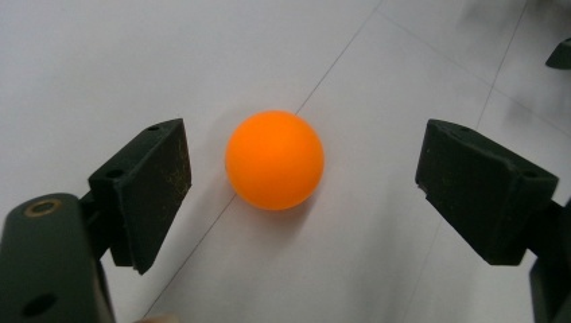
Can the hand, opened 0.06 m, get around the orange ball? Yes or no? Yes
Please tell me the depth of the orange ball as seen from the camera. I'd say 0.102 m.
